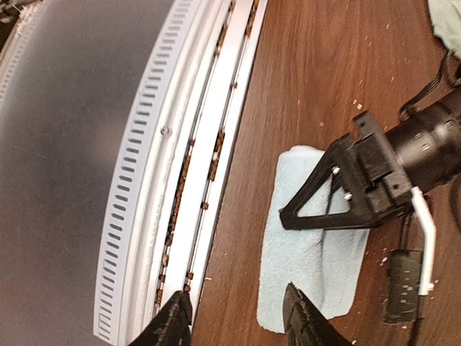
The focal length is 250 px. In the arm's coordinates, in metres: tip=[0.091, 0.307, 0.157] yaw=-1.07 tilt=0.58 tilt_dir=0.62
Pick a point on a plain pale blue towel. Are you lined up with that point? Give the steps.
Plain pale blue towel: pixel (319, 259)
Spot straight below the gripper: (249, 250)
Offset right in the image ~ 0.065 m
Offset up in the image ~ -0.008 m
Image right, in the arm's axes = (cos(yaw), sin(yaw)) = (cos(-1.07), sin(-1.07)) = (0.480, -0.877)
Image up, in the arm's axes = (-sin(yaw), cos(yaw)) = (0.877, 0.480)
Move = offset right * image right + offset up * image up = 0.065 * (0.480, -0.877) + (-0.008) * (0.877, 0.480) = (0.024, -0.061) m
Target = tip + move = (0.091, 0.307) + (0.024, -0.061) = (0.115, 0.246) m
Distance to move = sqrt(0.024**2 + (-0.061)**2) = 0.066 m
Lined up (within 0.02 m)? 0.066 >= 0.02, so no
